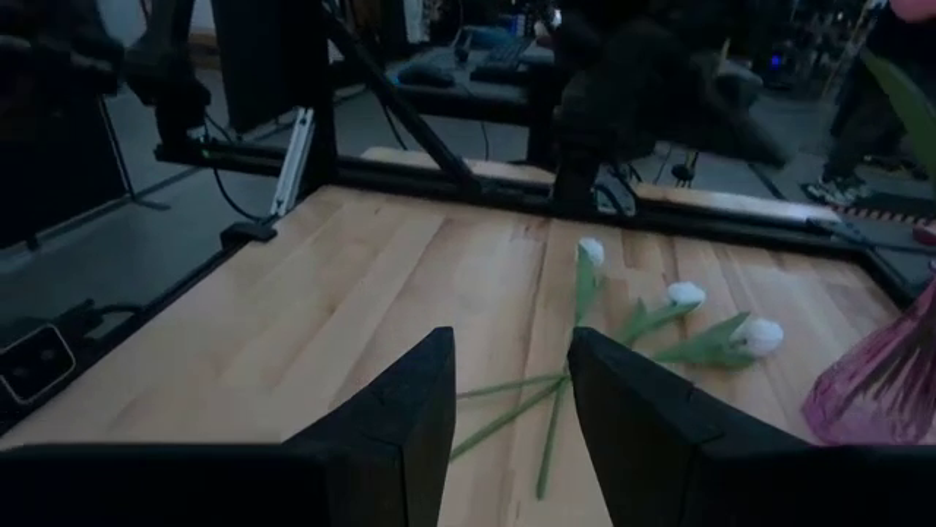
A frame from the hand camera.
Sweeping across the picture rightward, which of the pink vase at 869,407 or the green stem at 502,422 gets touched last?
the pink vase
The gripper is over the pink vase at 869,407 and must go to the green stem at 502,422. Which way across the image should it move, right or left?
left
